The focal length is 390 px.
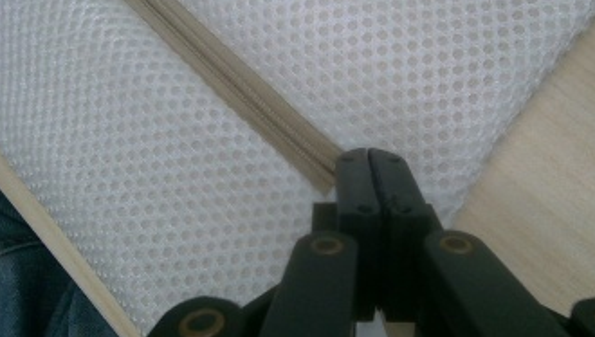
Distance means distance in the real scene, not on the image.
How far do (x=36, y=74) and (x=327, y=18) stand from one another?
0.087 meters

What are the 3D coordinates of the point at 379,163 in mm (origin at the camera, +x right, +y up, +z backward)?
(18, 1, -86)

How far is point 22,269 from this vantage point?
216 mm

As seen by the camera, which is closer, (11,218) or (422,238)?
(422,238)

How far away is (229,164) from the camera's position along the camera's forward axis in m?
0.100

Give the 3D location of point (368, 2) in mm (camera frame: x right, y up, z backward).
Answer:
(21, 49, -112)

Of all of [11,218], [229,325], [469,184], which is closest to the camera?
[229,325]

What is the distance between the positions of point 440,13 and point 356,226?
72mm

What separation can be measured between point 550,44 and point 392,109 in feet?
0.175

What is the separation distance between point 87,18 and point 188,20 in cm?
2.9

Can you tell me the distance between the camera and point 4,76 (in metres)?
0.126

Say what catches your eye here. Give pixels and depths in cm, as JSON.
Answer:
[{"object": "bag", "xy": [455, 40], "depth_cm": 10.1}]

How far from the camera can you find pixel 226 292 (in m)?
0.096

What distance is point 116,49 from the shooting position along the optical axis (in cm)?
11.1

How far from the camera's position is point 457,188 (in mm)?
88

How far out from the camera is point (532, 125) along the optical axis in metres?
0.100

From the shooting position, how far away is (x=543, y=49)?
0.332ft

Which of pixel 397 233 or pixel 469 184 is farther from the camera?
pixel 469 184
